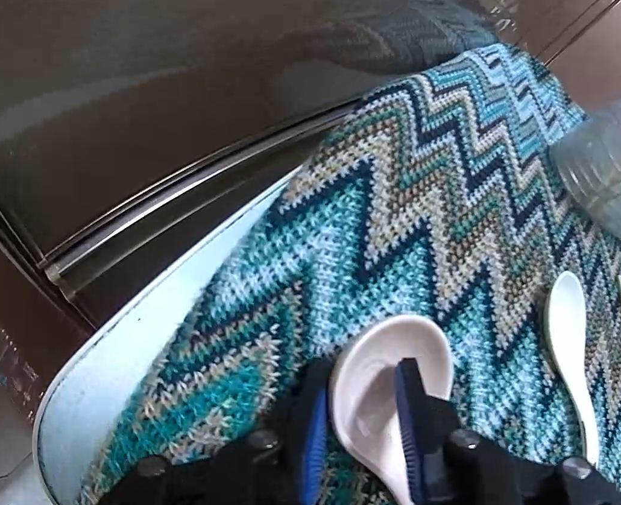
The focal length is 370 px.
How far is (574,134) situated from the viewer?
229 mm

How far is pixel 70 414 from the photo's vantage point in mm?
93

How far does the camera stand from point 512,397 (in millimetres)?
144

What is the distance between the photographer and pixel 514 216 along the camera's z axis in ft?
0.66

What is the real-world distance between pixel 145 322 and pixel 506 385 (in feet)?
0.51

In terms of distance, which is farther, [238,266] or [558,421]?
[558,421]

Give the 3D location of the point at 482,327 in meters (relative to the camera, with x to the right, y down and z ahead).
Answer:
(0.079, 0.035, 0.155)

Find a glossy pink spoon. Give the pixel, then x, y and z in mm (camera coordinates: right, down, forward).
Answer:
[387, 377], at (24, 40, 110)

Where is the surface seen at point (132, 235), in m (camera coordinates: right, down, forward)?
(-0.094, -0.010, 0.178)

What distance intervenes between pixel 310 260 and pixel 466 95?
0.19 metres

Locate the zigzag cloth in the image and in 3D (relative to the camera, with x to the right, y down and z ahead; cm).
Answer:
(382, 238), at (3.0, -0.6, 15.2)

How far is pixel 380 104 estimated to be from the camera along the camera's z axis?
185 mm

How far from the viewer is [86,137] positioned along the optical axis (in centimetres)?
11.7

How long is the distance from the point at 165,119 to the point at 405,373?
13.6cm

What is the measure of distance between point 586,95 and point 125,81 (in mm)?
1135

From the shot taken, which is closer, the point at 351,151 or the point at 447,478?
the point at 447,478

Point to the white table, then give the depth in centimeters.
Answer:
(87, 394), 9.9 centimeters

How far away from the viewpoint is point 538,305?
0.576 ft

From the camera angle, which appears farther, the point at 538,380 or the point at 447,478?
the point at 538,380

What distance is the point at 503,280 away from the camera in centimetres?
17.3
